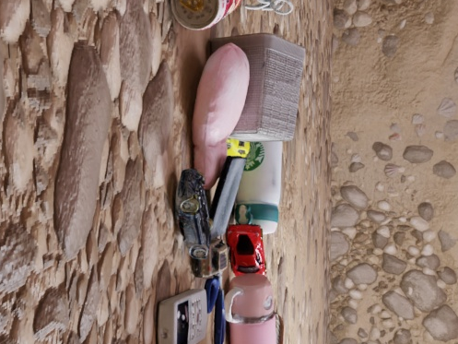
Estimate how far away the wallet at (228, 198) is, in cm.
99.4
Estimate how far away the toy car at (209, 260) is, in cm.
98.5
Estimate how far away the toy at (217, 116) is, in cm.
94.3
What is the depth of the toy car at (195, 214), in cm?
88.3
